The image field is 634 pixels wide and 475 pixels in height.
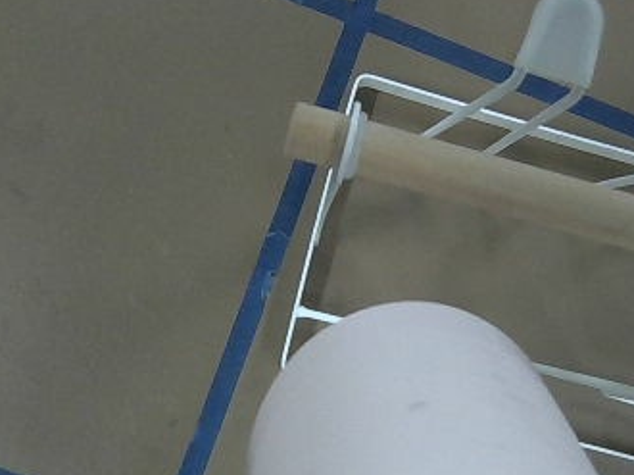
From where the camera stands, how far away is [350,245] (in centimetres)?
38.4

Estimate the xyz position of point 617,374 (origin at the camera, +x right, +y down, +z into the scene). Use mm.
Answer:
(131, 59, 379)

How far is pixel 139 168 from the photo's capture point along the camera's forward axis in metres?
0.387

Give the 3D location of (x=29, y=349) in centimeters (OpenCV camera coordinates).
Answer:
(-11.9, 4.6, 37.8)

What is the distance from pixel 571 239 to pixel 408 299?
7.7 centimetres

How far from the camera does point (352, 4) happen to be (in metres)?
0.396

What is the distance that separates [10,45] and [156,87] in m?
0.063

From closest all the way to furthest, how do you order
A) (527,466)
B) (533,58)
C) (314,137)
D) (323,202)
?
1. (527,466)
2. (314,137)
3. (533,58)
4. (323,202)

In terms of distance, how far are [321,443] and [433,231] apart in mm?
235

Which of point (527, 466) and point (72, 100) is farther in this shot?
point (72, 100)

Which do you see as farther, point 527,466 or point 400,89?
point 400,89

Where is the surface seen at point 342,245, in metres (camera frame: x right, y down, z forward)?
(0.011, 0.003, 0.384)

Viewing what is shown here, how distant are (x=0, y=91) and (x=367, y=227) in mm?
164

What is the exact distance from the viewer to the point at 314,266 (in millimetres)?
383

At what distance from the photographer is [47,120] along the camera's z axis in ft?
1.273

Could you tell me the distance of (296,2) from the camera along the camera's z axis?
39.6 centimetres

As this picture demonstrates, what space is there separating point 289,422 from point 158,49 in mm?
251

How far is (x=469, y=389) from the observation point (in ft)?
0.521

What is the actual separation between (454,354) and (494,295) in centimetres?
21.7

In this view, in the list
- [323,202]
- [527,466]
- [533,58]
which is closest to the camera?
[527,466]

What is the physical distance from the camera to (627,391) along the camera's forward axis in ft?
1.236

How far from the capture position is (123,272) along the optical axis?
0.382m
